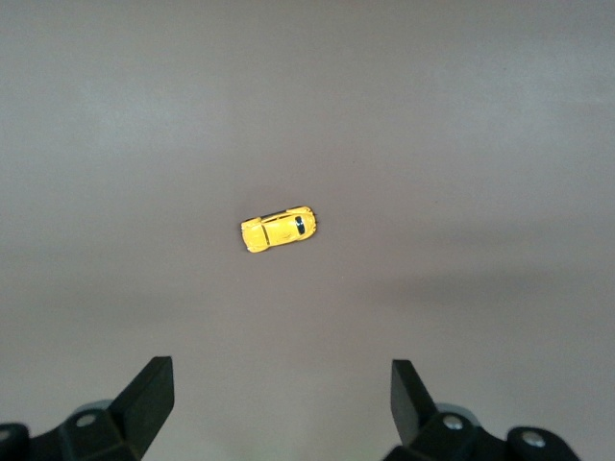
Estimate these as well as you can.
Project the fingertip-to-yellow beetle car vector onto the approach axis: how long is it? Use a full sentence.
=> The axial distance from the jaws to the yellow beetle car is 349 mm.
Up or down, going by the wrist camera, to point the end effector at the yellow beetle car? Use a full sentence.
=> In the wrist camera image, pointing straight at the yellow beetle car requires the gripper to move up.
